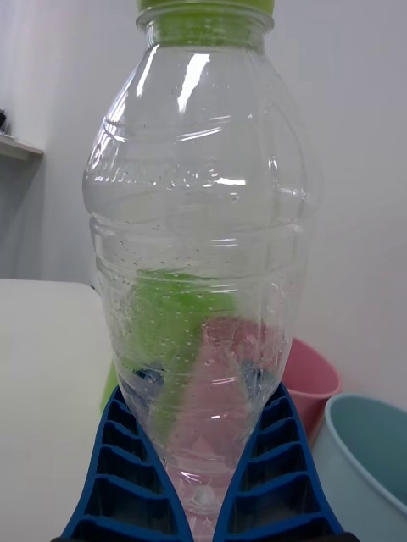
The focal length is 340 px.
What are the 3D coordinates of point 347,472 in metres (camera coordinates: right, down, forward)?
(0.107, 0.145, 0.240)

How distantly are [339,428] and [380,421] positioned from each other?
49 mm

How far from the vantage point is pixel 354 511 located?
232 mm

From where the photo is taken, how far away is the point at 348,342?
1.450 ft

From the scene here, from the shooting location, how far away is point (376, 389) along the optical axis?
16.15 inches

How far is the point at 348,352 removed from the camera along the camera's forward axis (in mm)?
441

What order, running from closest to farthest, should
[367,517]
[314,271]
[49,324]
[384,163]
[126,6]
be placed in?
[367,517]
[384,163]
[314,271]
[49,324]
[126,6]

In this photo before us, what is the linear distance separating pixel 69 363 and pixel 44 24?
1595 mm

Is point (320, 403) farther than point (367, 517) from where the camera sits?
Yes

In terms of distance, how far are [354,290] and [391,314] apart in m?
0.05

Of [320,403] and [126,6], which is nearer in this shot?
[320,403]

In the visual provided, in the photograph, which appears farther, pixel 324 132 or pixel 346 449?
pixel 324 132

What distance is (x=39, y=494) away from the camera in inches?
14.58

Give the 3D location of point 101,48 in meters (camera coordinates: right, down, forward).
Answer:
(-0.314, -0.717, 1.047)

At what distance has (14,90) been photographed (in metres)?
1.74

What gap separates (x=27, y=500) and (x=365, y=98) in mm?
644

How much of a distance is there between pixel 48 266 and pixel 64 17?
3.265ft

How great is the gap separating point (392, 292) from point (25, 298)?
0.78 meters

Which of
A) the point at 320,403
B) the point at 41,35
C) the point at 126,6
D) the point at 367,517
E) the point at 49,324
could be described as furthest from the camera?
the point at 41,35

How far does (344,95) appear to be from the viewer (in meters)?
0.47

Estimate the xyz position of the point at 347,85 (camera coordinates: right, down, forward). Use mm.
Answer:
(208, -266, 466)

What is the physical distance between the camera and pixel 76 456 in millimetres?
433

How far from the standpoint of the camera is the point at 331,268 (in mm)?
466
